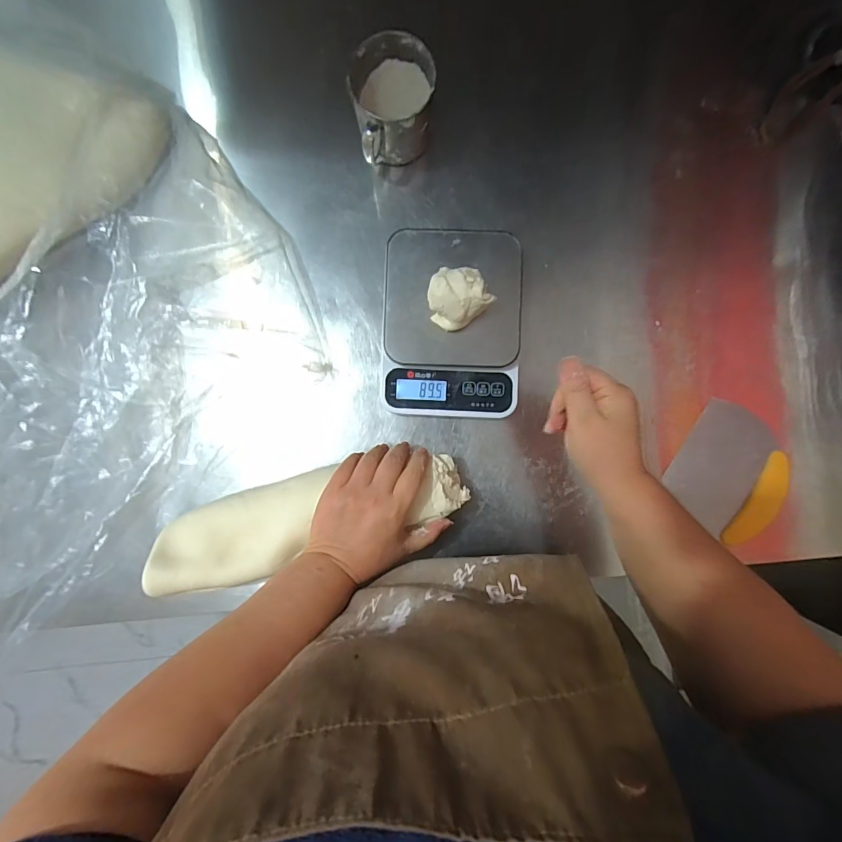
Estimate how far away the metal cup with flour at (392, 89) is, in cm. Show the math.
Endpoints: (393, 30), (393, 167)
Real size: about 14.0 cm
Size in the image = 167 - 30 = 137 px
Focal length: about 420 px
Distance = focal length * real size / size in the image = 420 * 14.0 / 137 = 42.9 cm
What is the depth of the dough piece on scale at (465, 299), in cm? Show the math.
Endpoints: (426, 297), (495, 297)
Real size: about 6.7 cm
Size in the image = 495 - 426 = 69 px
Distance = focal length * real size / size in the image = 420 * 6.7 / 69 = 40.8 cm
